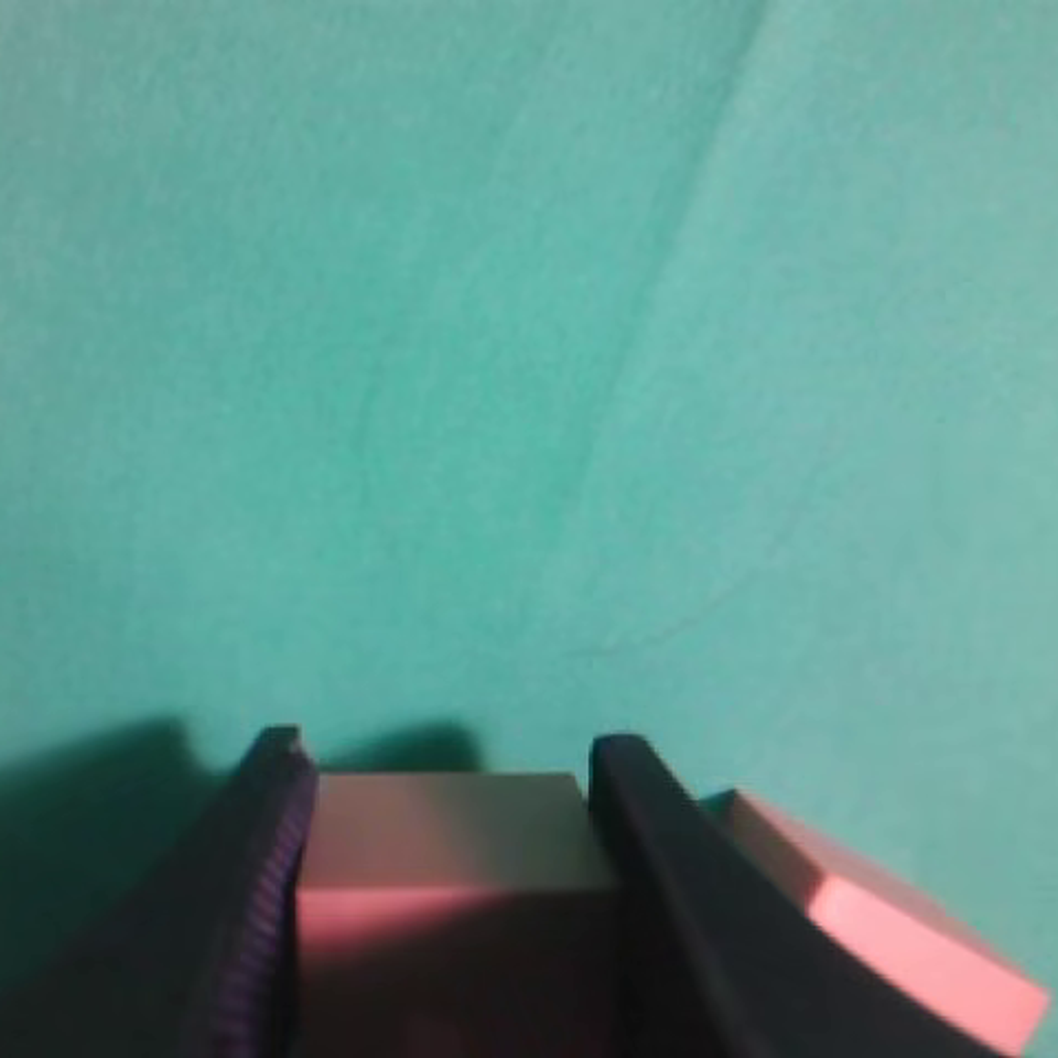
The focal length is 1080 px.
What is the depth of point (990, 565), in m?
0.146
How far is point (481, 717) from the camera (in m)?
0.143
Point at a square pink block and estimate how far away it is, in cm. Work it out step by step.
Position in the image: (455, 893)
Edge pixels: (298, 915), (613, 915)
Apparent span = 613 − 298 = 315 px
Real span ≈ 2.8 cm
Depth = focal length × real span / apparent span = 1080 × 2.8 / 315 = 9.6 cm
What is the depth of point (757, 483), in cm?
14.3
